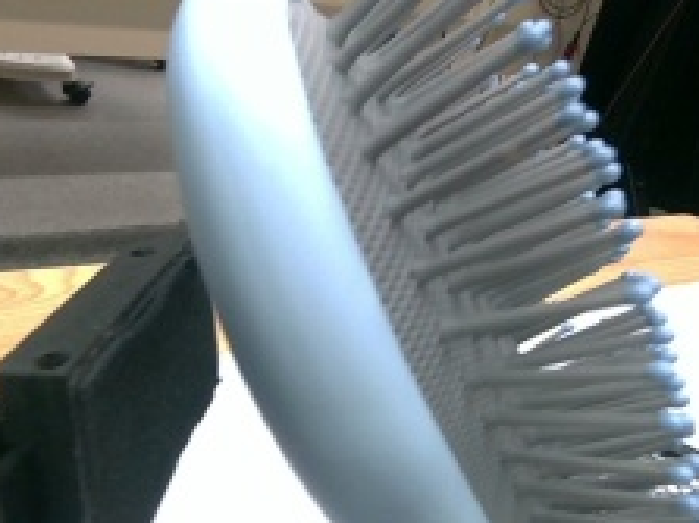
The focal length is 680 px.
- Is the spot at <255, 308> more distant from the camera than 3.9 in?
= No
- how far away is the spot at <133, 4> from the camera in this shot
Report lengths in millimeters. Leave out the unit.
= 1207
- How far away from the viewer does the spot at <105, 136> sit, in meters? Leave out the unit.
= 1.634
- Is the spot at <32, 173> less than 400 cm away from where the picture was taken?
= Yes
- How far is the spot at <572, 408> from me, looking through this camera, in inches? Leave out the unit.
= 2.7
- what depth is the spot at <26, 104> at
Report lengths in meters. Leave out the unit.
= 1.680
